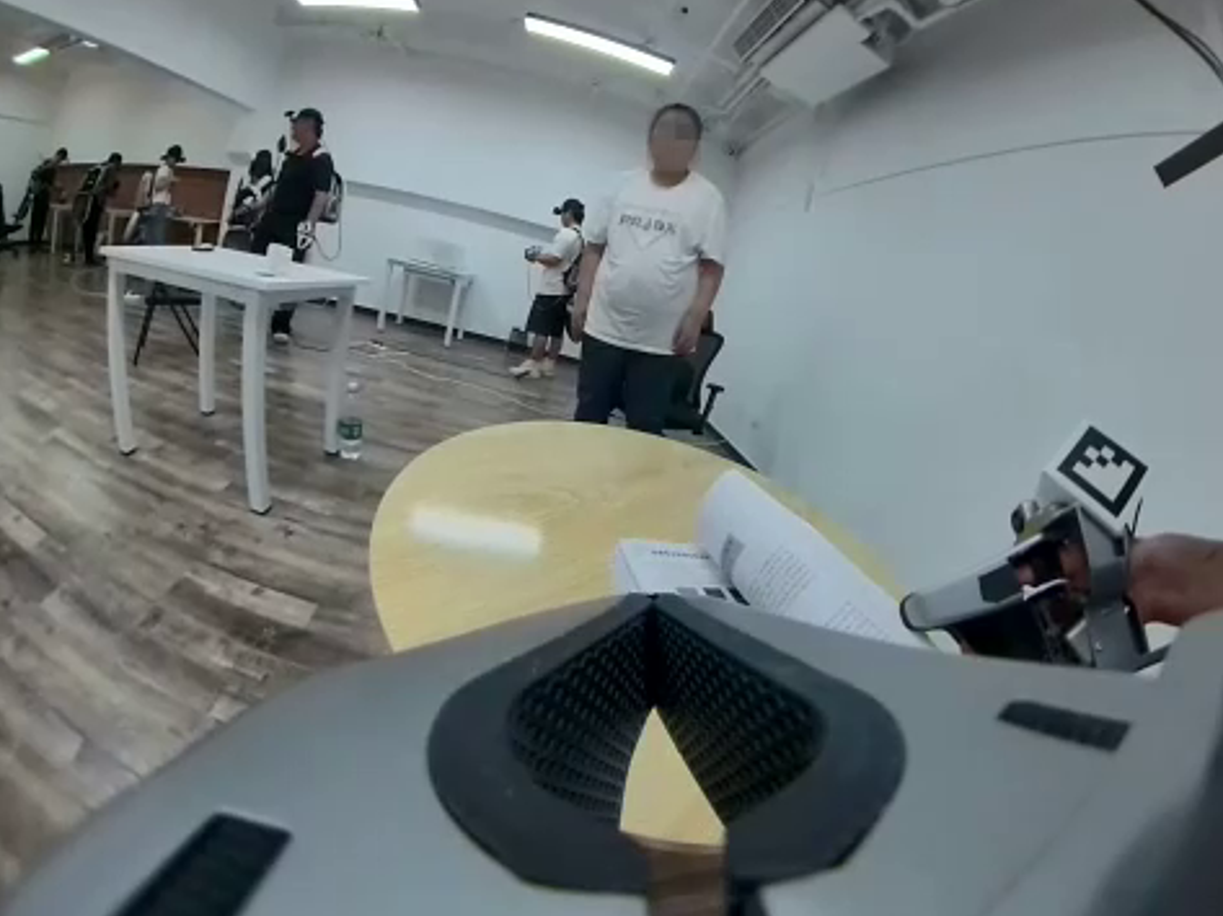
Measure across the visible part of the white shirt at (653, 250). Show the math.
Actual size ≈ 65.8 cm
Edge pixels: (648, 353), (657, 185)
Size in the image = √((657 − 648)² + (353 − 185)²) = 168 px
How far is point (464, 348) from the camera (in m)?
3.714
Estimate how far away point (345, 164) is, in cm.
314.4
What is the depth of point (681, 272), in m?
1.414
